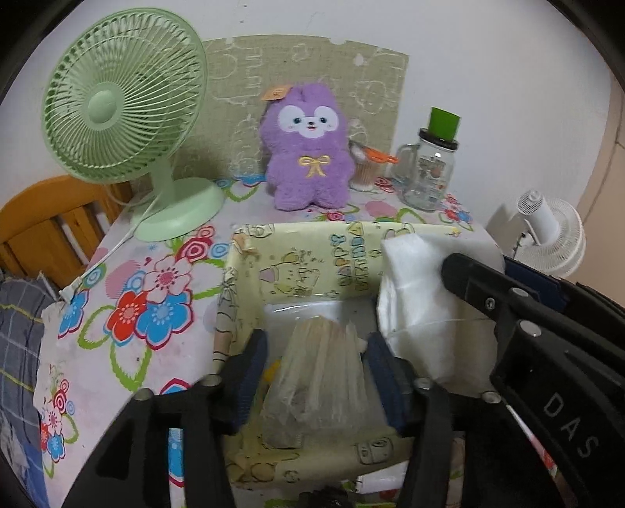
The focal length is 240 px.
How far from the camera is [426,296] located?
0.119 m

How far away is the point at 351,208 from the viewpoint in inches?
14.78

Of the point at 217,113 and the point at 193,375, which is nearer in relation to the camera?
the point at 193,375

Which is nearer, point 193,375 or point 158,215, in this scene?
point 193,375

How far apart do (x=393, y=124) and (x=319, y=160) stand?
0.722ft

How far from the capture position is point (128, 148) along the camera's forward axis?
16.9cm

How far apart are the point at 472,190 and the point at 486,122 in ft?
0.666

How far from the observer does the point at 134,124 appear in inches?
5.97

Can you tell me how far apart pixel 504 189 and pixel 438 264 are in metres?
0.716

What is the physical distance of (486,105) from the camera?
35.0cm

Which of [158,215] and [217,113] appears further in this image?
[217,113]

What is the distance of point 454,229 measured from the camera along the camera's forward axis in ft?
0.630

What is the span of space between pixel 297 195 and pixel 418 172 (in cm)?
20.9

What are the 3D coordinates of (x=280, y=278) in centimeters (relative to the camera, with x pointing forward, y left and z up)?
(19.7, 2.9, -0.4)

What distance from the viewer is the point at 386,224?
0.595ft

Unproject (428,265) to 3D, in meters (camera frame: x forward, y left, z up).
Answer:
(0.115, -0.059, 0.004)

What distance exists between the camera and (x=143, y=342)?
191mm
